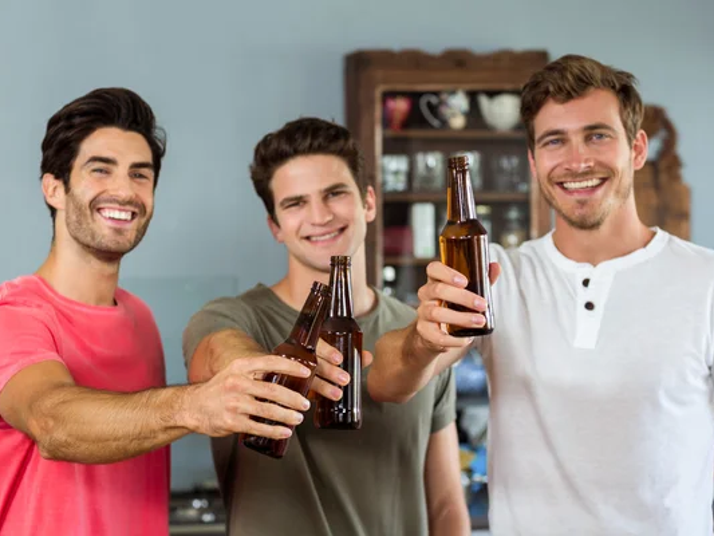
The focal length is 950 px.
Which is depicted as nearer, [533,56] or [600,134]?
[600,134]

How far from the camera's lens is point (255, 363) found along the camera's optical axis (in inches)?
43.8

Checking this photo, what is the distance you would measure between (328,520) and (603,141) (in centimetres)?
78

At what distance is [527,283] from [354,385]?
1.29 feet

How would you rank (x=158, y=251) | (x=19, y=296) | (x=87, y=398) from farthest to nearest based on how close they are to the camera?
1. (x=158, y=251)
2. (x=19, y=296)
3. (x=87, y=398)

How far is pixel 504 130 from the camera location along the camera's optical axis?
3.36m

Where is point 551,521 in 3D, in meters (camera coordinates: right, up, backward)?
(0.30, -0.40, -1.48)

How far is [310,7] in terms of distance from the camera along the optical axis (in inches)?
133

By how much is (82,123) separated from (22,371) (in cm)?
47

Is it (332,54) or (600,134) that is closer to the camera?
(600,134)

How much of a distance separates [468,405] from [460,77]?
3.76ft

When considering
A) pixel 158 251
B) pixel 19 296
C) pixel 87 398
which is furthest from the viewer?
pixel 158 251

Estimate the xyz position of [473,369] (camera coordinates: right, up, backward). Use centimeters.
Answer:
(42, -36, -338)

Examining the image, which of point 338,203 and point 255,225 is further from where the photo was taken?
point 255,225

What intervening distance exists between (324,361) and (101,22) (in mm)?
2318

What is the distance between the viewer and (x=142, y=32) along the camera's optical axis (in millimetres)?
3268

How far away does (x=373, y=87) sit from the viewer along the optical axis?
10.7 feet

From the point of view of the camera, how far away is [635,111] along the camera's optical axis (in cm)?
164

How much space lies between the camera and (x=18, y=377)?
1.41m

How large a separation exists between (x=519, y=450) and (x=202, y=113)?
214cm

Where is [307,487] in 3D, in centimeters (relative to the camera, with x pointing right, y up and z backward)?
(-8, -36, -158)

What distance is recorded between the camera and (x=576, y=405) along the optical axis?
1.48 m

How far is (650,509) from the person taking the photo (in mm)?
1465
